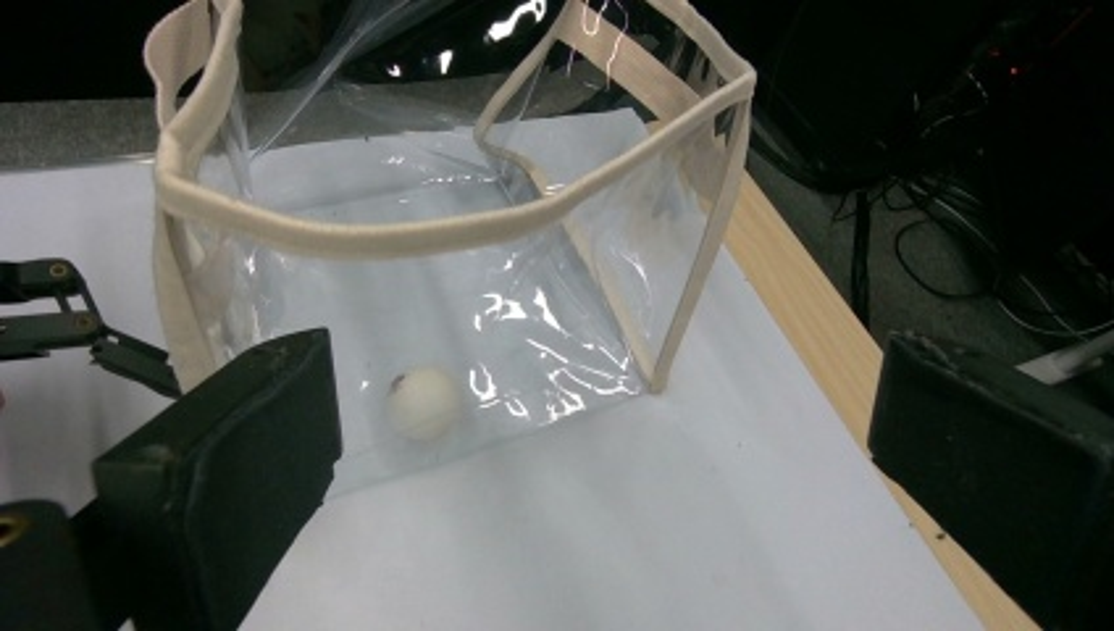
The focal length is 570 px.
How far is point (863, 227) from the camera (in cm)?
148.2
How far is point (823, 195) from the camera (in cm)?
154.2
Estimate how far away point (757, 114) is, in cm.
157.1
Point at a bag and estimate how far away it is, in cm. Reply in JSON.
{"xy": [447, 230], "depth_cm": 13.9}
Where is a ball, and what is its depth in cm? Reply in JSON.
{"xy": [426, 400], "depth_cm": 30.5}
